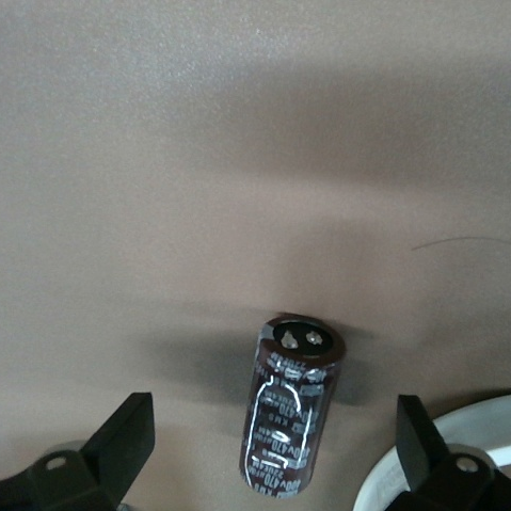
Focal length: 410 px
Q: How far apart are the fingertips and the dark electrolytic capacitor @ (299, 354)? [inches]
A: 1.8 in.
